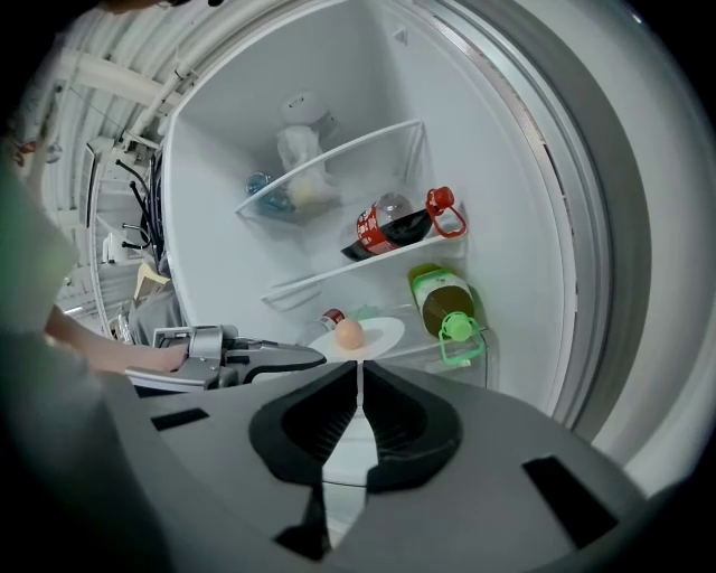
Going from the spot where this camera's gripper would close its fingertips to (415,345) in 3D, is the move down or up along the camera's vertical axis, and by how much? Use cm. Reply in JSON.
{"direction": "down", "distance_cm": 5.3}

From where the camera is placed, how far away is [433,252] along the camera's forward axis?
445 millimetres

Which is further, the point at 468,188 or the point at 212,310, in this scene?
the point at 212,310

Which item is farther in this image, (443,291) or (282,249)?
(282,249)

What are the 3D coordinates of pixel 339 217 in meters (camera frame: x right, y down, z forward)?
(-0.063, -0.214, 0.537)

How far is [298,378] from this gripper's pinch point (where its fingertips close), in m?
0.036

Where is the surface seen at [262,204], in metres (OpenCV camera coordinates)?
(-0.225, -0.184, 0.347)

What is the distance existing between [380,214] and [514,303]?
231 millimetres

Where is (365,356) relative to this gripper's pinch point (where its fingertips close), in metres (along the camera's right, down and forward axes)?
(0.015, 0.040, 0.096)

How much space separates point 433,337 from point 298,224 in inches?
20.93

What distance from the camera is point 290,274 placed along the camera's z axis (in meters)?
0.453

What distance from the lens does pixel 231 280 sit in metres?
0.269

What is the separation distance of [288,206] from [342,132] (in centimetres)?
28.4

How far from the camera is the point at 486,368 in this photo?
0.761ft

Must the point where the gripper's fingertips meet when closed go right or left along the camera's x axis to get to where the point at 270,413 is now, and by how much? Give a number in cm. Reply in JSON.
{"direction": "left", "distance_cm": 2.6}

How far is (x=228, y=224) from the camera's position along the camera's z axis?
0.933ft

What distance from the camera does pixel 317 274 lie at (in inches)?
23.15

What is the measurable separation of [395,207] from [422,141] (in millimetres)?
149

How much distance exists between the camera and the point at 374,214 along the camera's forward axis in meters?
0.279

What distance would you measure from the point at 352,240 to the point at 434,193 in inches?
8.46

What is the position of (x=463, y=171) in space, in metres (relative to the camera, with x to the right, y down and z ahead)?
(0.139, -0.146, 0.179)

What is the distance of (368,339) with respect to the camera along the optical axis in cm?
23.1

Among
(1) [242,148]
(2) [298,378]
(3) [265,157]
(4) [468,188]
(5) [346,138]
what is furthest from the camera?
(5) [346,138]

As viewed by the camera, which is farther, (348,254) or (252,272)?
(348,254)

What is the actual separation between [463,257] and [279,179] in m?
0.367

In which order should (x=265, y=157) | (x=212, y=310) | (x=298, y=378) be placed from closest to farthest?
1. (x=298, y=378)
2. (x=212, y=310)
3. (x=265, y=157)

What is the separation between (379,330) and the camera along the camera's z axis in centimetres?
24.1
